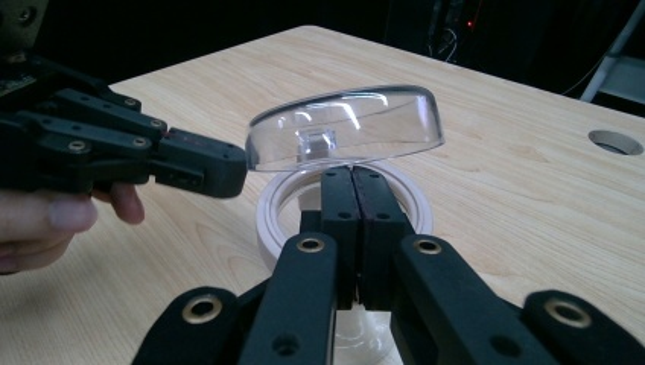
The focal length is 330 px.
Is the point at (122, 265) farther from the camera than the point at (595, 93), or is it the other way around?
The point at (595, 93)

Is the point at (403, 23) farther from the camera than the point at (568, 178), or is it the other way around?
The point at (403, 23)

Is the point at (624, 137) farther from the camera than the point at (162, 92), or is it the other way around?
The point at (162, 92)

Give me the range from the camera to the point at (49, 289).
22.1 centimeters

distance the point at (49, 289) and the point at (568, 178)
43.1 centimeters

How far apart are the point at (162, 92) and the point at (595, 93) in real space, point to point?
157.2 centimeters

